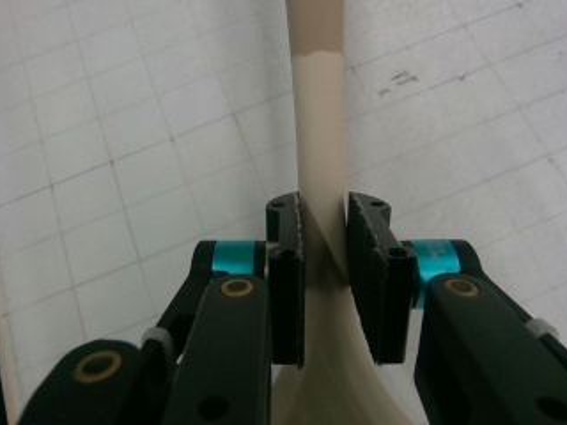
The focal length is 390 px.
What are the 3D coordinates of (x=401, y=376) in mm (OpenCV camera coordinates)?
(32, 44, 103)

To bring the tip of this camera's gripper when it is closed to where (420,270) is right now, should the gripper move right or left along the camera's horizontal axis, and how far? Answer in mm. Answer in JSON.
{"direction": "right", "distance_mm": 18}

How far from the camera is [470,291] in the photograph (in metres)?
0.067

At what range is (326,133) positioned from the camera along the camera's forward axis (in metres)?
0.102

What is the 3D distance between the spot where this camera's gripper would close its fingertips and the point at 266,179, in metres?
0.033

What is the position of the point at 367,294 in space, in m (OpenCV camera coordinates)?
(0.019, 0.018, 0.086)

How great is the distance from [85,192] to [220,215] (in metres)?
0.051

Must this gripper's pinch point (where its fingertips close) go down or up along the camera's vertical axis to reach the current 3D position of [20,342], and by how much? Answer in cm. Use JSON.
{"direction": "down", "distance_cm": 3.5}

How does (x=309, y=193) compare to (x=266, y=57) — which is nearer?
(x=309, y=193)

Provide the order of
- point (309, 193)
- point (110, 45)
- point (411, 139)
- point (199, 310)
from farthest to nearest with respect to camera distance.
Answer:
point (110, 45), point (411, 139), point (309, 193), point (199, 310)

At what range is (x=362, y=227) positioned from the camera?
9.1cm

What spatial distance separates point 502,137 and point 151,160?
12.4 cm

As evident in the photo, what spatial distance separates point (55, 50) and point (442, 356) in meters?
0.179

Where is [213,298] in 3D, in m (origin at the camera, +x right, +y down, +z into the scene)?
(-0.012, 0.015, 0.065)

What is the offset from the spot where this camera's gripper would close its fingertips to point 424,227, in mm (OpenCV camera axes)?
(36, -3, 12)

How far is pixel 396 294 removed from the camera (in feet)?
0.245

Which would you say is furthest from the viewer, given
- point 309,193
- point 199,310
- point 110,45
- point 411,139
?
point 110,45

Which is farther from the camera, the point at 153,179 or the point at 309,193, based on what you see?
the point at 153,179

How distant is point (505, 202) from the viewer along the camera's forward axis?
0.124m

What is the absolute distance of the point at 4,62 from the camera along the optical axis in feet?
0.522

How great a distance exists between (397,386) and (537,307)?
1.95 inches

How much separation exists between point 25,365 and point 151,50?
0.123m

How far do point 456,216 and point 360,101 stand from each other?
0.052 metres

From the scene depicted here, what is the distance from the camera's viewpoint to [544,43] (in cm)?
14.0

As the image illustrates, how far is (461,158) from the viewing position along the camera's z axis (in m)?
0.130

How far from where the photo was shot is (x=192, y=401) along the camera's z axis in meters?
0.045

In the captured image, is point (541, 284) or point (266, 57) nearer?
point (541, 284)
